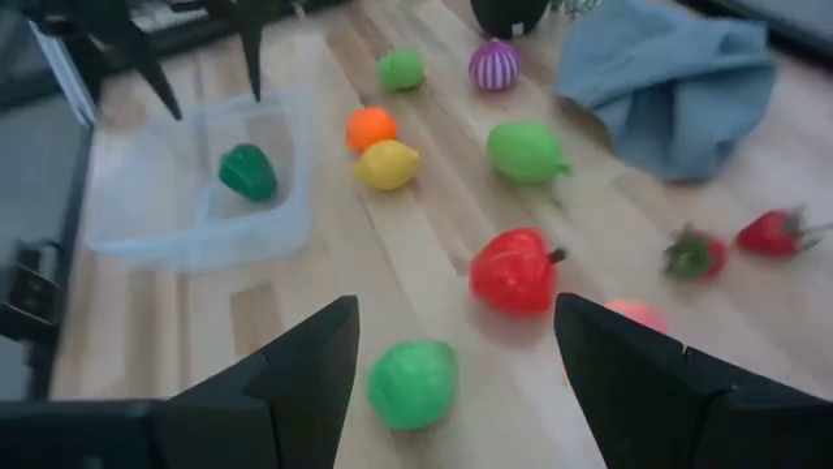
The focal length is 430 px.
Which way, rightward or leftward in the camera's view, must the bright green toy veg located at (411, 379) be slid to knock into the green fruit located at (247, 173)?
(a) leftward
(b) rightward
a
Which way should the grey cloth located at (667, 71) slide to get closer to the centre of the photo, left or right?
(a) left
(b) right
a
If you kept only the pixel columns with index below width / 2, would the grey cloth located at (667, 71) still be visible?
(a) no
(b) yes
a
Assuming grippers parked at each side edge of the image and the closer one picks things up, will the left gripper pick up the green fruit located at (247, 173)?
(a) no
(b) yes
b
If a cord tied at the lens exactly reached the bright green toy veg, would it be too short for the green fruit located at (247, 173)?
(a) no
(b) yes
b
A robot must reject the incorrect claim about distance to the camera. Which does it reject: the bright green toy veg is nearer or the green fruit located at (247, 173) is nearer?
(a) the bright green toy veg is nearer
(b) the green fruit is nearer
b
